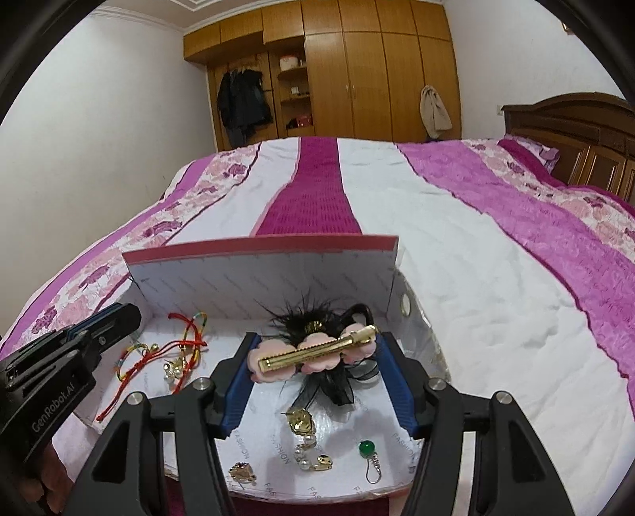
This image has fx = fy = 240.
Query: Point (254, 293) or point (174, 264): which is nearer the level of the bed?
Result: point (254, 293)
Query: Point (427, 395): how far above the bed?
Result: 7.5 centimeters
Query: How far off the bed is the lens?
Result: 15.0 centimeters
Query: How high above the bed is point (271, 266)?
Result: 5.2 centimeters
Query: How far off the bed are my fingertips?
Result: 4.8 centimeters
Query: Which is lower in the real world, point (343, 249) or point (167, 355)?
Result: point (167, 355)
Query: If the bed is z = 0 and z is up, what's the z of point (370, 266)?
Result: 5.1 centimeters
